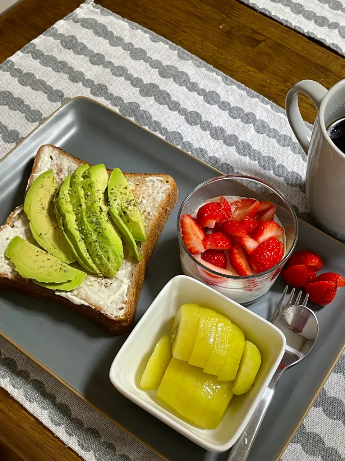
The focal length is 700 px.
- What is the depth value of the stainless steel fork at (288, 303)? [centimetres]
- 52.6 centimetres
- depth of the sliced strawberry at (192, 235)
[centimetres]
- 51.8 centimetres
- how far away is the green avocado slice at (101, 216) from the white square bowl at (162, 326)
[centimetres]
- 9.4 centimetres
